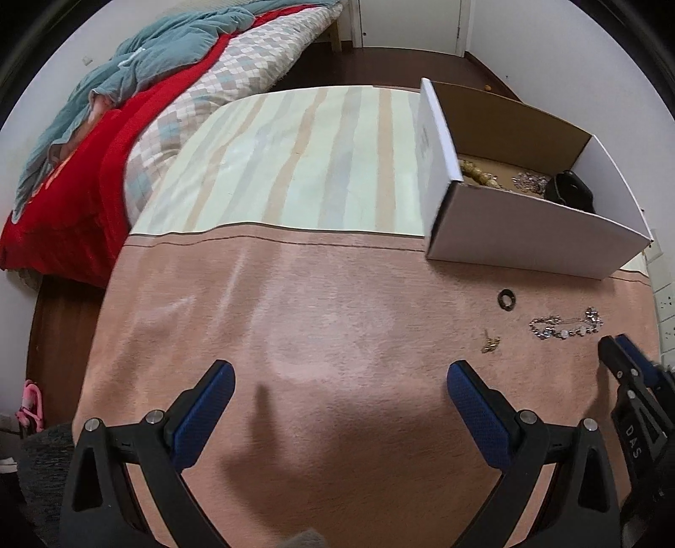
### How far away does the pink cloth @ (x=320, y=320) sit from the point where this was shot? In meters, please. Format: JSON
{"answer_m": 0.145}

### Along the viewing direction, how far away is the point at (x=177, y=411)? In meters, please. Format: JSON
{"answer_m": 0.067}

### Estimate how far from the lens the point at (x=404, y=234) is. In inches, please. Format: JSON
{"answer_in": 6.4}

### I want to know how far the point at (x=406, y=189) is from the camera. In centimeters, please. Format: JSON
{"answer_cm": 17.6}

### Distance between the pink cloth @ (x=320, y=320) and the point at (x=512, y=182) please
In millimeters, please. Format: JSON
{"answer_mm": 195}

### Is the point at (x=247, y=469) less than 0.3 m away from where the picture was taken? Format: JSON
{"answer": true}

